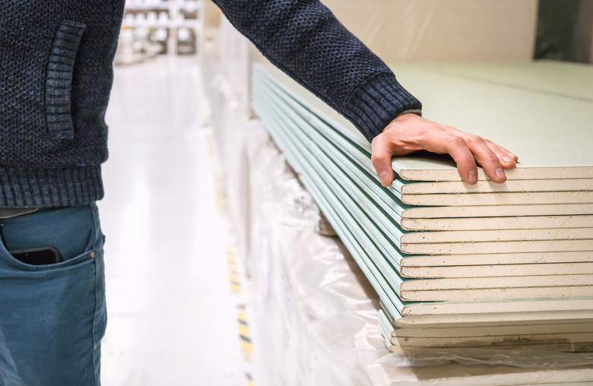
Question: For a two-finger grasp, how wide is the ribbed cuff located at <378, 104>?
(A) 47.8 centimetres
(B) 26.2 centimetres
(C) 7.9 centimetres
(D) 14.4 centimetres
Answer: C

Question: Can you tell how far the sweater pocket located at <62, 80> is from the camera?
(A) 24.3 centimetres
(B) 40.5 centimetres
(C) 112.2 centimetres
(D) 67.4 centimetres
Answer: C

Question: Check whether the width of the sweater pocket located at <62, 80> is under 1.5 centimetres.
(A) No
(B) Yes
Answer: A

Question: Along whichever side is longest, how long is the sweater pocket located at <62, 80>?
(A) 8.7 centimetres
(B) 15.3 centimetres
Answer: B

